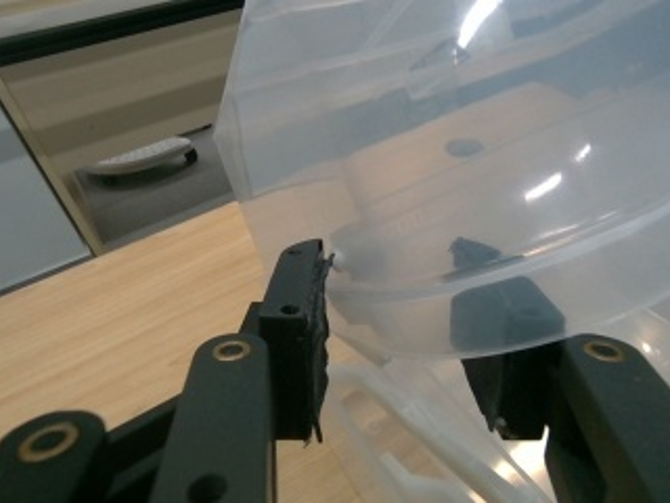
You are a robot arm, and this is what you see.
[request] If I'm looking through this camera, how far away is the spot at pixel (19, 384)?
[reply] approximately 346 millimeters
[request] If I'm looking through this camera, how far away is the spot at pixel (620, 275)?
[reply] approximately 75 millimeters
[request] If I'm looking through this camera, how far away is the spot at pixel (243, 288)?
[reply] approximately 398 millimeters
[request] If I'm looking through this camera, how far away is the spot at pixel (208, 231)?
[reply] approximately 470 millimeters
